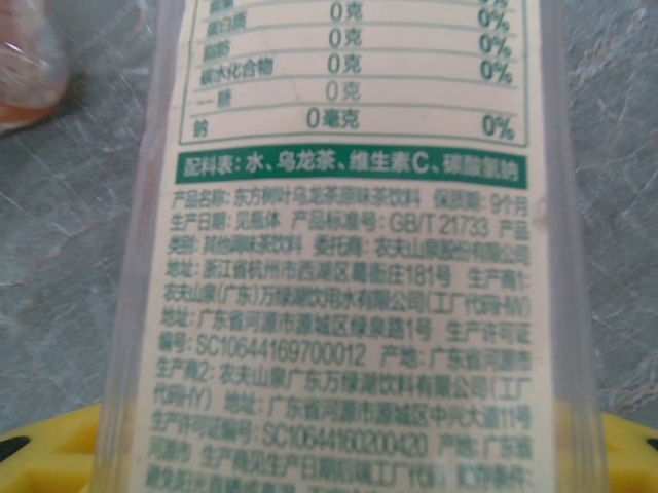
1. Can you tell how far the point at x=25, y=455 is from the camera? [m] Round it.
0.06m.
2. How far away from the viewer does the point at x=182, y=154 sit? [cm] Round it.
6cm.
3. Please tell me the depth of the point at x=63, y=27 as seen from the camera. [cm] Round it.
15cm.
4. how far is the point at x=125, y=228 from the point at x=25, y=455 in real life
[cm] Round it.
8cm.
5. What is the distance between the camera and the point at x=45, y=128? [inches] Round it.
6in.
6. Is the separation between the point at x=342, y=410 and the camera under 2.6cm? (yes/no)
No.
